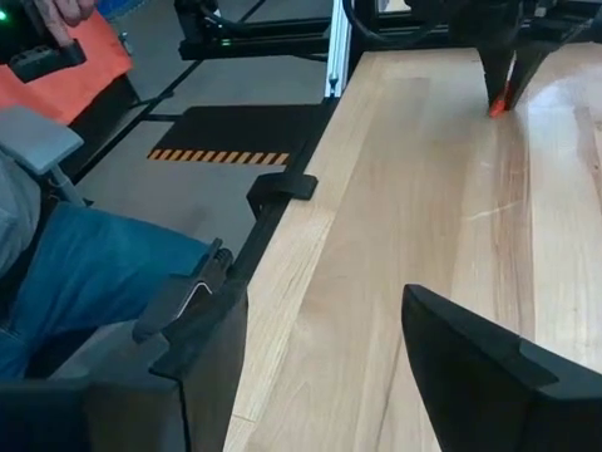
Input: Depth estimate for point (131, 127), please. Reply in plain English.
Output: 2.23 meters or so.
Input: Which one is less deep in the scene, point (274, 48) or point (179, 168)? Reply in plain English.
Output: Point (274, 48) is nearer.
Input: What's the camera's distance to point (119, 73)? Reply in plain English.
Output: About 2.33 meters.
